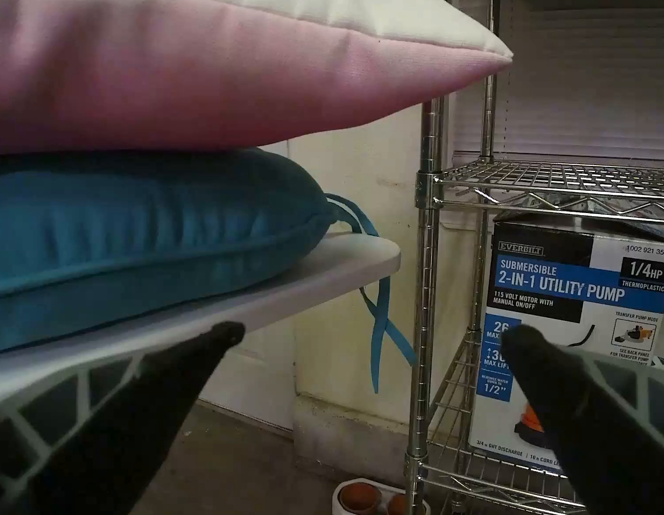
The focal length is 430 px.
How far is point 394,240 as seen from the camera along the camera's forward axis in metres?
1.09

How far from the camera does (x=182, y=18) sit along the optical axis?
0.14 m

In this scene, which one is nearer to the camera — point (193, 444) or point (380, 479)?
point (380, 479)

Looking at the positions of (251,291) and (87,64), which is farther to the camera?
(251,291)

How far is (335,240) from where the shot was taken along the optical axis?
1.324 ft

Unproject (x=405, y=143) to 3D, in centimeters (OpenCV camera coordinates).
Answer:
(17.7, -27.2, 100.6)

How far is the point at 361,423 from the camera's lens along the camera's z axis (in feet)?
4.12

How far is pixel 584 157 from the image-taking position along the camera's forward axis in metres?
0.89

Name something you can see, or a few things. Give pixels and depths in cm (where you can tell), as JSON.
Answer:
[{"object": "chrome wire shelf", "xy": [658, 189]}, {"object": "cushion", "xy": [97, 36], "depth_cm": 12.7}]

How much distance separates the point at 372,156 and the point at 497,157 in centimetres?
30.5

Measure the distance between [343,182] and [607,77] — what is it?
2.192ft

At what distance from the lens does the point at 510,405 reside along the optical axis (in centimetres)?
54.2

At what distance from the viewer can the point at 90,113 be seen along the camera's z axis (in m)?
0.15

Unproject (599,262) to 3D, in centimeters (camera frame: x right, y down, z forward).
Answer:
(29.9, 0.8, 44.8)

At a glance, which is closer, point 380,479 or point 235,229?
point 235,229

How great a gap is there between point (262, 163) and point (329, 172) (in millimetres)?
864

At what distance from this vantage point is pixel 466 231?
1.00 m

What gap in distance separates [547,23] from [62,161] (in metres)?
1.02
